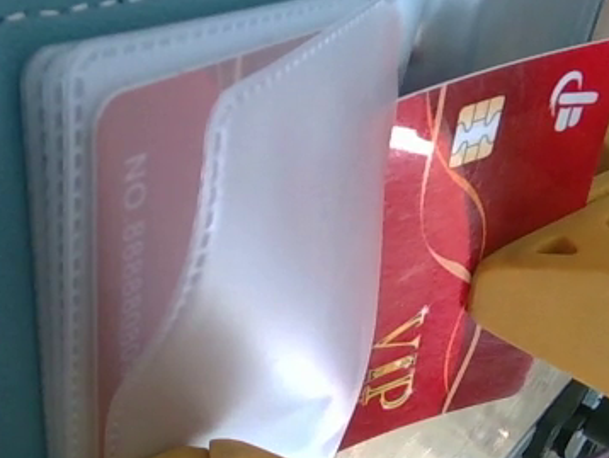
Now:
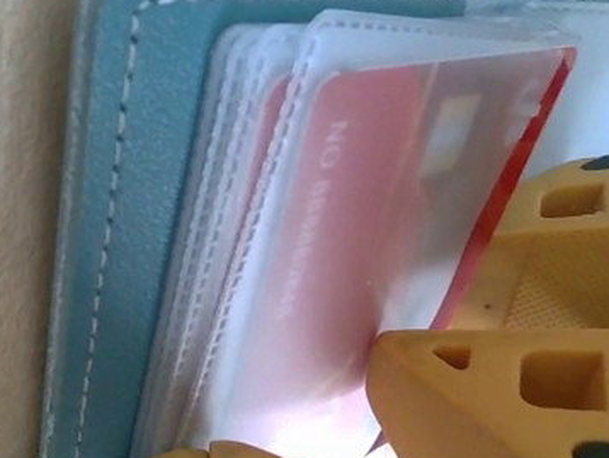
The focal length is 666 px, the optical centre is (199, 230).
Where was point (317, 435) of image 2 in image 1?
out of view
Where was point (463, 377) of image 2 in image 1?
moved
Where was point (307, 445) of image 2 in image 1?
out of view
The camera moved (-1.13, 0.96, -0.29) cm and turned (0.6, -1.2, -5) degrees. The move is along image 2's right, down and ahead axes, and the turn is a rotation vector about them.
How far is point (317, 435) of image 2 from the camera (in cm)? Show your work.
In image 1: out of view, so can't triangulate
Depth ≈ 11.5 cm
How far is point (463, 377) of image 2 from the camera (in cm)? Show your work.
In image 1: it moved, so can't triangulate
Depth ≈ 9.0 cm
